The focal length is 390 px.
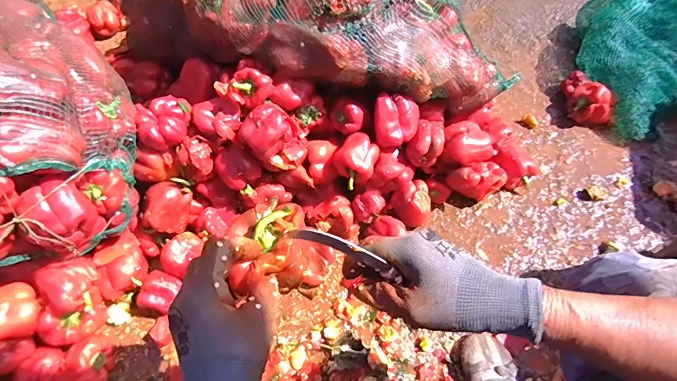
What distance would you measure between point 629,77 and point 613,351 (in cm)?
88.7

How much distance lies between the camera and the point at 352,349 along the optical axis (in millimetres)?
712

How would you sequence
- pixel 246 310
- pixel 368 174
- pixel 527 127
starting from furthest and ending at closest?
pixel 527 127
pixel 368 174
pixel 246 310

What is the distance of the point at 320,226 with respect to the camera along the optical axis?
0.805m

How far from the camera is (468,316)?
289 millimetres

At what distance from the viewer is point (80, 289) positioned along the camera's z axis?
2.185ft

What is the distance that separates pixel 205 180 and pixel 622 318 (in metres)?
0.670

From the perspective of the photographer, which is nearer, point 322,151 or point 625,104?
point 322,151

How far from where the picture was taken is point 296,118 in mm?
759

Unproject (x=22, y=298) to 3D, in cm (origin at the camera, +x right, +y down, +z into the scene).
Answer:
(-54.4, 18.7, 67.5)

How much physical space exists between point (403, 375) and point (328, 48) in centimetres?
58.1

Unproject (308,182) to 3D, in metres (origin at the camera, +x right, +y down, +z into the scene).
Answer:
(-0.059, -0.017, 0.785)

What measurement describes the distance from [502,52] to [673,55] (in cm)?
37.5

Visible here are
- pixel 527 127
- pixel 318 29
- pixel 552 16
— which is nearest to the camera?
pixel 318 29

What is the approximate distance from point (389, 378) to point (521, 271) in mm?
338

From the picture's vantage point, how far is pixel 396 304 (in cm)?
31.0

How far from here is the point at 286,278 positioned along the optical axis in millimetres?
395

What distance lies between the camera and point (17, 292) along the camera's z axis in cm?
67.1

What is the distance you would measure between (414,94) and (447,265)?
51.8cm

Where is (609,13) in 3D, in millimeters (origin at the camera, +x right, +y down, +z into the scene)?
(678, -443, 979)

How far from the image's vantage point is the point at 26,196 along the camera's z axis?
0.566 metres

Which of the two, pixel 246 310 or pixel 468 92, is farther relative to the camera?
pixel 468 92

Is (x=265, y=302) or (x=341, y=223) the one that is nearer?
(x=265, y=302)
